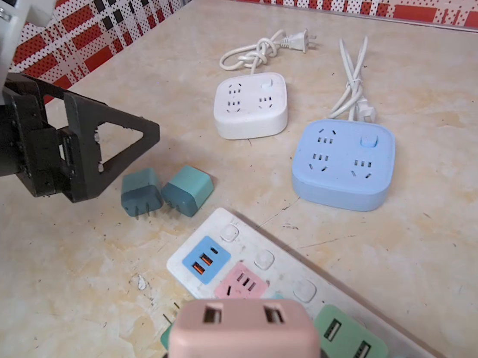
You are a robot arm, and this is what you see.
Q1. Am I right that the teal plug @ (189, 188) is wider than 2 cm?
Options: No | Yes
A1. Yes

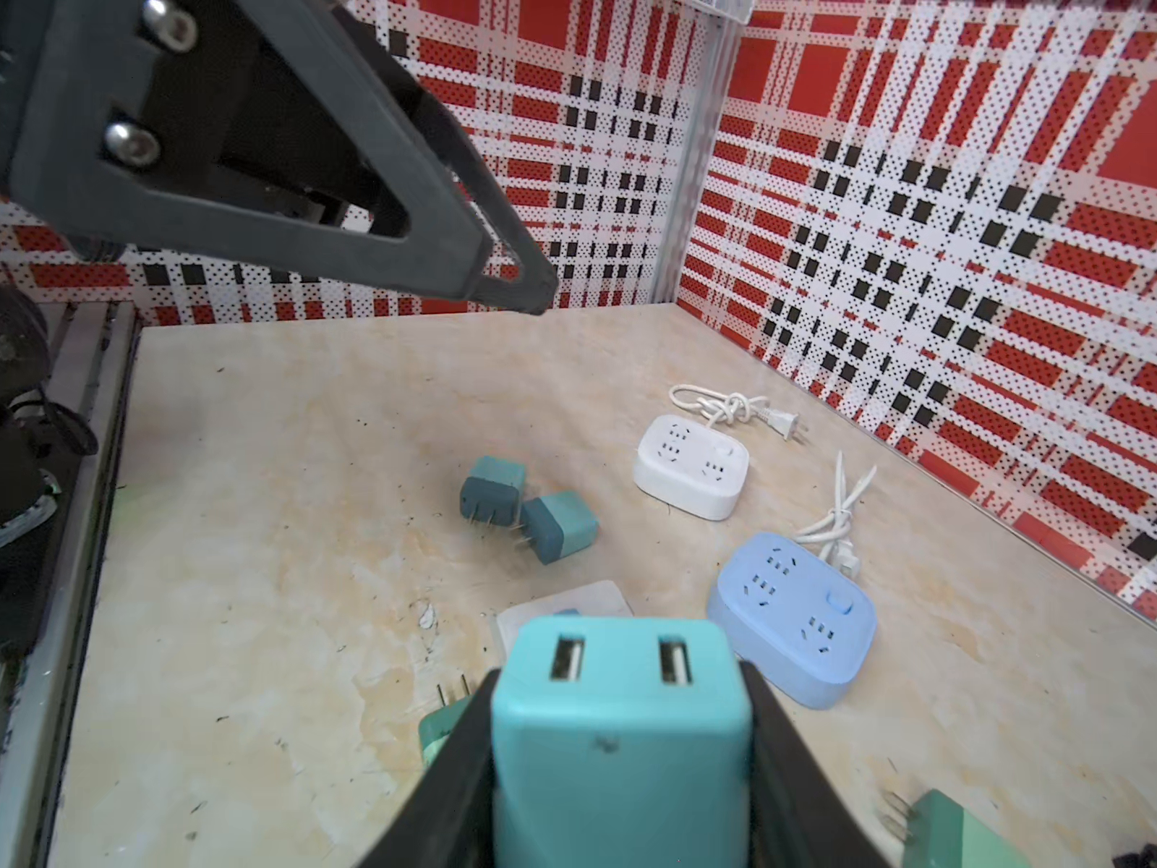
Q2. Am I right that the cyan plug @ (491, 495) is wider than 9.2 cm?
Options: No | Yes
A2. No

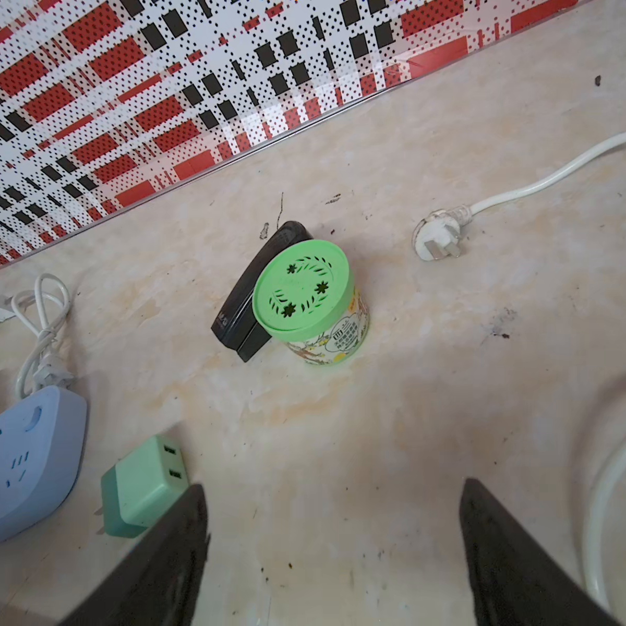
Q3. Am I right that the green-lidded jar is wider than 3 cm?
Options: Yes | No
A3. Yes

